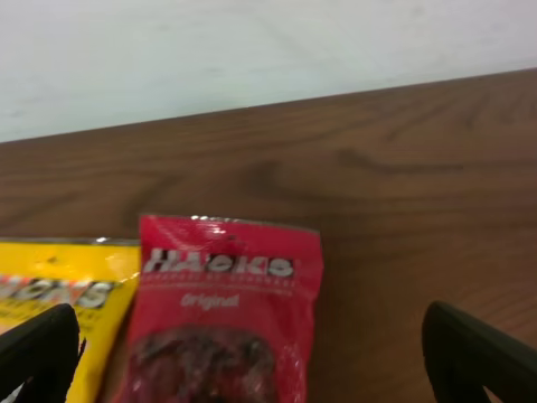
On a mirror-reversed display of this view, which side of the yellow snack packet at [18, 275] would the red snack packet at [222, 326] show up on, left or right? Return JSON.
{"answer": "left"}

A vertical line sweeps across the photo from right to left. Which does it reach last, the yellow snack packet at [18, 275] or the red snack packet at [222, 326]? Return JSON.
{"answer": "the yellow snack packet"}

